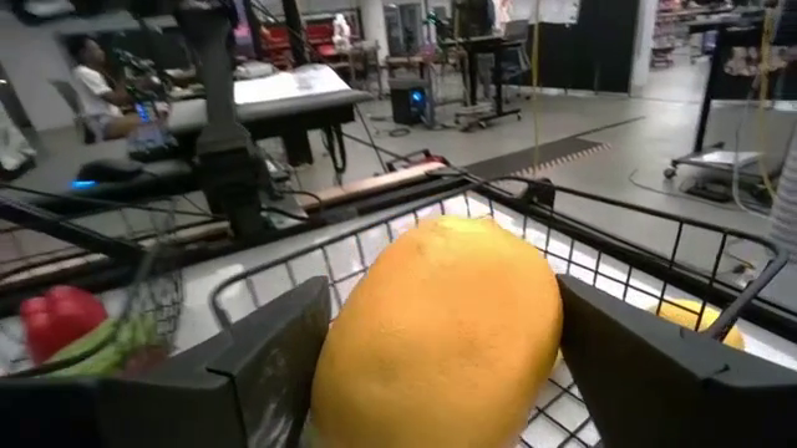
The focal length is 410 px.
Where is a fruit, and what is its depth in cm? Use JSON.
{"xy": [438, 335], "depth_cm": 8.0}
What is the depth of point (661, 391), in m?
0.068
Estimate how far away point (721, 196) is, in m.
2.713
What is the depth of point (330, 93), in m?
0.957
